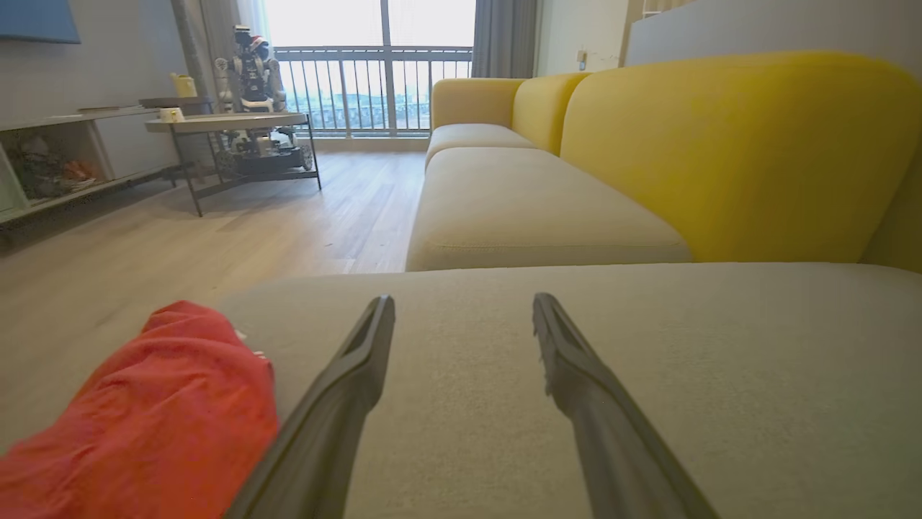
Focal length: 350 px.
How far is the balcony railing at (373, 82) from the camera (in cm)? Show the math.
Physical size ≈ 71.9 cm
Edges: (373, 47), (374, 135)
Size in the image = sqrt((374 - 373)^2 + (135 - 47)^2) = 88 px
Depth = focal length * physical size / size in the image = 350 * 71.9 / 88 = 286.0 cm
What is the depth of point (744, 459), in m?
0.21
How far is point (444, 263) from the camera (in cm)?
64.5
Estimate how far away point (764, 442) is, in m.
0.23
